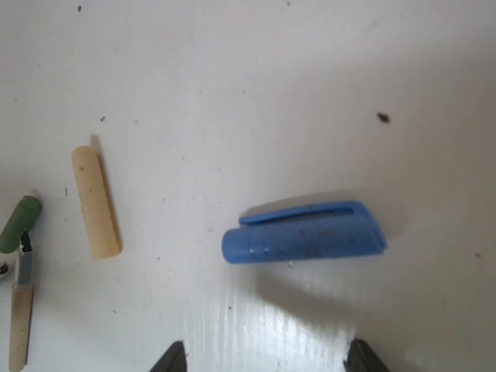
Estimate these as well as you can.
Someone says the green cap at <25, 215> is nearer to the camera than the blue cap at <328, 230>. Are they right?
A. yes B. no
B.
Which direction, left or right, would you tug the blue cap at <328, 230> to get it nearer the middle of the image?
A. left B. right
A.
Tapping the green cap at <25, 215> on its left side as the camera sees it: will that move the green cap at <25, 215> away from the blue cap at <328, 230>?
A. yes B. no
B.
